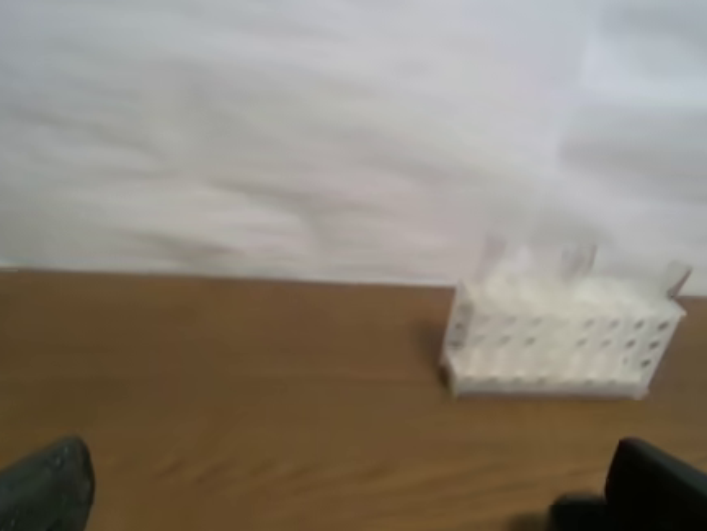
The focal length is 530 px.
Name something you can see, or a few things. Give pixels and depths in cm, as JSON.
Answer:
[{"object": "rack", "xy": [560, 335], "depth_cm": 44.3}]

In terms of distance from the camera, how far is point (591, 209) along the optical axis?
60.4cm

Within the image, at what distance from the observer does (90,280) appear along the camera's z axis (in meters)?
0.564

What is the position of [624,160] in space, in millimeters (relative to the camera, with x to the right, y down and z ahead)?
(297, -114, 582)

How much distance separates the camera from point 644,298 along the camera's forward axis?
1.504ft

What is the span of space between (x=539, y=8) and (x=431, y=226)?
0.236 m

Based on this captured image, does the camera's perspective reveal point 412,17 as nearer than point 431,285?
Yes

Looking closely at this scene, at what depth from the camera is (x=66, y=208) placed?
1.789ft

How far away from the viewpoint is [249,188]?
1.821 feet

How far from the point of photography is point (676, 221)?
2.040ft

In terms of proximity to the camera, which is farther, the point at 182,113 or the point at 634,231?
the point at 634,231

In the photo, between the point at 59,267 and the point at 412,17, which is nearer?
the point at 412,17

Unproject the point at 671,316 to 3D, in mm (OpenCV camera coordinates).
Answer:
(267, 43, 443)

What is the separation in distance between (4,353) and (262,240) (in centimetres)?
26.2

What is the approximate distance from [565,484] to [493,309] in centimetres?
13.7

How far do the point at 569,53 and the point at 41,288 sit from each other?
585 mm

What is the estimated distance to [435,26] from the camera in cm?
50.5

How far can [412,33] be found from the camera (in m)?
0.505
